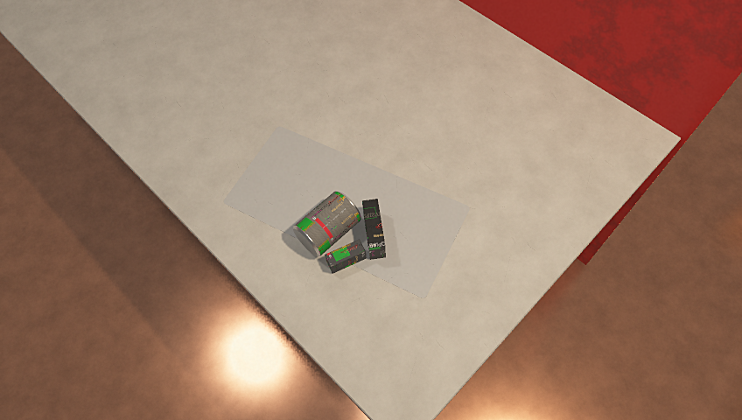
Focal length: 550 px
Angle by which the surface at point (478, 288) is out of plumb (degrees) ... 90 deg
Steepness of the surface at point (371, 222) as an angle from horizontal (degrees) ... 0 deg
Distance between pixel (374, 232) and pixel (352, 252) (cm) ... 5.6 cm
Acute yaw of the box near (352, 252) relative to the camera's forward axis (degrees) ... 68 deg
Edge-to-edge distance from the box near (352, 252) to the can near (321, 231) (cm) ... 0.5 cm
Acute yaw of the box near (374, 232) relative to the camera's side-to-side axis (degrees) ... 82 deg
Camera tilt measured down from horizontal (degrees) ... 62 deg
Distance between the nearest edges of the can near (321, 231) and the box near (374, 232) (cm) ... 0.6 cm
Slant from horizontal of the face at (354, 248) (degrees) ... 0 deg
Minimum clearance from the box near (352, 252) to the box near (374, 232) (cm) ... 0.6 cm
